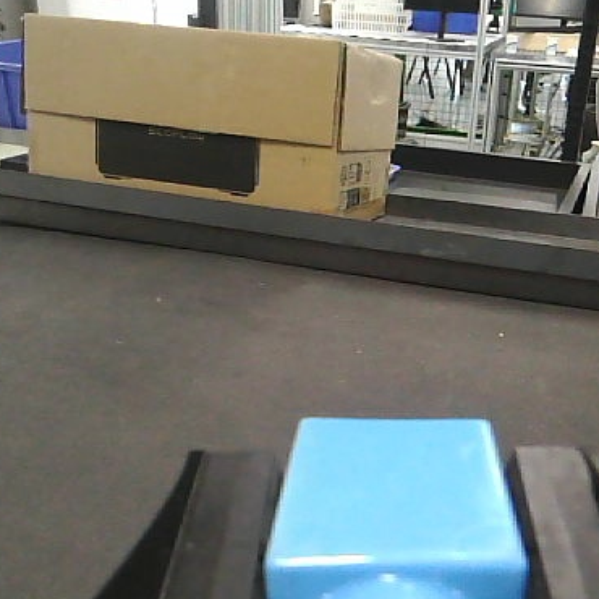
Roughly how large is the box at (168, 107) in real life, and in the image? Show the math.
Actual span ≈ 50.0 cm
Endpoints: (26, 92), (393, 133)
Apparent span = √((393 − 26)² + (133 − 92)²) = 369 px
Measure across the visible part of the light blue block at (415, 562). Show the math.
Actual span ≈ 2.8 cm
Endpoints: (266, 562), (525, 562)
Apparent span = 525 − 266 = 259 px
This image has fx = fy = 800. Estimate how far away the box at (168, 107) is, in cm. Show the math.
Depth = focal length × actual span ÷ apparent span = 800 × 50.0 ÷ 369 = 108.4 cm
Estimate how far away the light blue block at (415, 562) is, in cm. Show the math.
Depth = focal length × actual span ÷ apparent span = 800 × 2.8 ÷ 259 = 8.6 cm
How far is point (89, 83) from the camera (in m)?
1.057
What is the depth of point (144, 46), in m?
1.025
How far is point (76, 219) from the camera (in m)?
1.106
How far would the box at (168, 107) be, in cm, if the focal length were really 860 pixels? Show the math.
Depth = focal length × actual span ÷ apparent span = 860 × 50.0 ÷ 369 = 116.5 cm
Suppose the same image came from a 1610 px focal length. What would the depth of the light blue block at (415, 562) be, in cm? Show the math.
Depth = focal length × actual span ÷ apparent span = 1610 × 2.8 ÷ 259 = 17.4 cm
